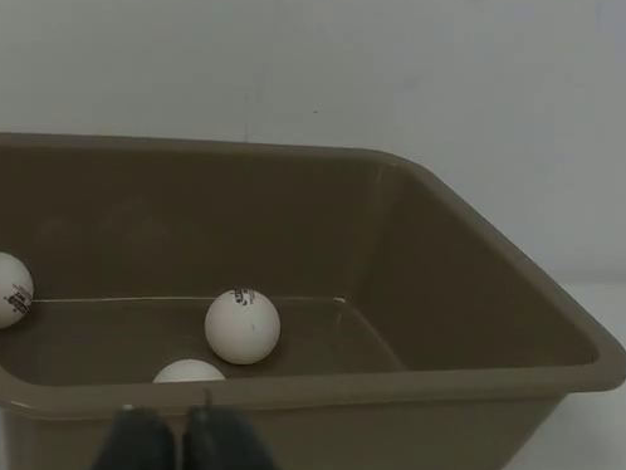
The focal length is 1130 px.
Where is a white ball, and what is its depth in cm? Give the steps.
Position in the image: (244, 321)
Edge pixels: (205, 326), (279, 326)
Size in pixels = 279 - 205 = 74 px
True size ≈ 3.8 cm
Depth = focal length × true size / size in pixels = 1130 × 3.8 / 74 = 58.0 cm
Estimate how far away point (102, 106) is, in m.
0.60
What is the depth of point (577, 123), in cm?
69.8
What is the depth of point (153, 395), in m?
0.41
